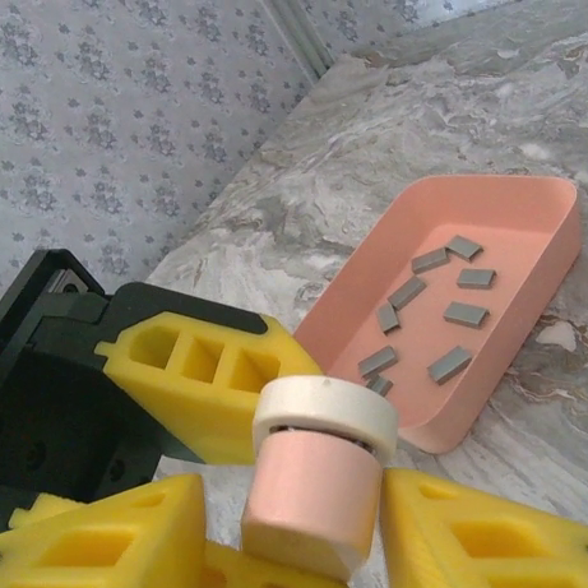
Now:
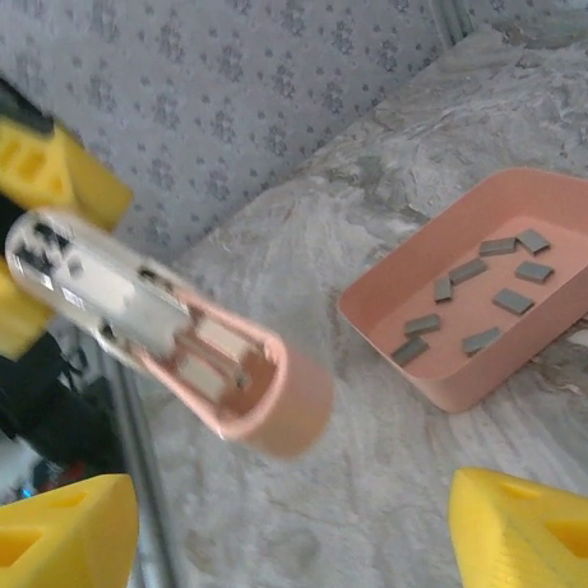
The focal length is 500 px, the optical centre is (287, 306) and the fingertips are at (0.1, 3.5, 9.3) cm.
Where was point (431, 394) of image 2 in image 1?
[417, 440]
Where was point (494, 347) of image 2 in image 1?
[470, 371]
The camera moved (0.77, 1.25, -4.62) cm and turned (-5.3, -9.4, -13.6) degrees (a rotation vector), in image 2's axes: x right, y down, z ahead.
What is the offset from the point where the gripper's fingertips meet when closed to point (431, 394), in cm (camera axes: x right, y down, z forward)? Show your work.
Same point in image 1: (417, 440)
Lens distortion: small
Without the rotation = (417, 440) rotated by (5.3, 9.4, 13.6) degrees = (473, 435)
Shift in x = 473 − 431 = 42 px
Pixels from centre = 473 − 287 = 186 px
Depth = (focal length × move right − pixels from centre × move ahead) / shift = (500 × 0.77 − 186 × (-4.62)) / 42 = (385 − (-859.32)) / 42 = 1244.32 / 42 = 29.6 cm
Right of the camera = (x − centre x) × depth / focal length = (431 − 287) × 29.6 / 500 = 8.5 cm
Down from the camera = (y − centre y) × depth / focal length = (394 − 306) × 29.6 / 500 = 5.2 cm
From the fingertips = (right, down, depth) − fingertips = (8.5, 5.2, 29.6) − (0.1, 3.5, 9.3) = (8.4, 1.7, 20.3) cm
Between the fingers? no
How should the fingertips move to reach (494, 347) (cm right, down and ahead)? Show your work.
Same point in image 1: (470, 371)
Lens distortion: small
Without the rotation = (470, 371) rotated by (5.3, 9.4, 13.6) degrees = (549, 382)
Shift in x = 549 − 494 = 55 px
Pixels from centre = 549 − 287 = 262 px
Depth = (focal length × move right − pixels from centre × move ahead) / shift = (500 × 0.77 − 262 × (-4.62)) / 55 = (385 − (-1210.44)) / 55 = 1595.44 / 55 = 29.0 cm
Right of the camera = (x − centre x) × depth / focal length = (494 − 287) × 29.0 / 500 = 12.0 cm
Down from the camera = (y − centre y) × depth / focal length = (347 − 306) × 29.0 / 500 = 2.4 cm
From the fingertips = (right, down, depth) − fingertips = (12.0, 2.4, 29.0) − (0.1, 3.5, 9.3) = (11.9, -1.1, 19.7) cm
Between the fingers? no
